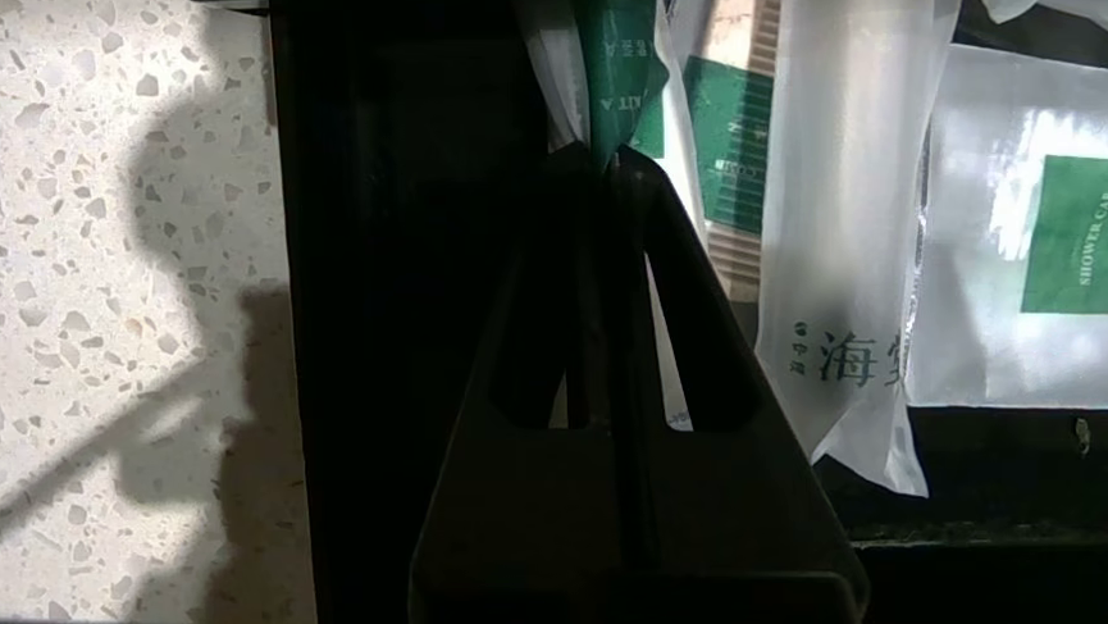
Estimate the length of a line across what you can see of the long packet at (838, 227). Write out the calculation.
Physical size ≈ 2.9 cm
Endpoints: (762, 222), (920, 234)
Apparent size = sqrt((920 - 762)^2 + (234 - 222)^2) = 158 px
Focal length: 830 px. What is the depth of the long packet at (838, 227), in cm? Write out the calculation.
Depth = focal length * physical size / apparent size = 830 * 2.9 / 158 = 15.2 cm
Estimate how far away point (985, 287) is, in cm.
15.5
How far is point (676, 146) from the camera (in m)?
0.14
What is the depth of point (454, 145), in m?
0.17
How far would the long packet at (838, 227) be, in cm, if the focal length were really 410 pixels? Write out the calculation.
Depth = focal length * physical size / apparent size = 410 * 2.9 / 158 = 7.5 cm
